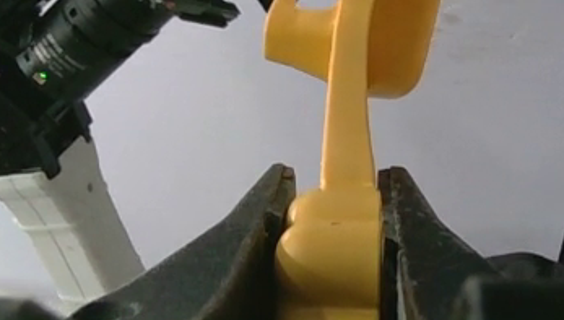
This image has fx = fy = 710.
* **closer to camera (the spot at x=238, y=134 vs the spot at x=483, y=272):** the spot at x=483, y=272
* **the spot at x=545, y=119 depth:** 31.0in
* **the spot at x=442, y=132 distance to camera:** 31.9in
* **deeper of the spot at x=64, y=54 and the spot at x=239, y=59:** the spot at x=239, y=59
* **the spot at x=454, y=242 depth value:** 3.8in
* **line length the spot at x=545, y=119 to the spot at x=64, y=54:** 21.7in
* **real distance the spot at x=454, y=242 to the spot at x=239, y=59:** 29.7in
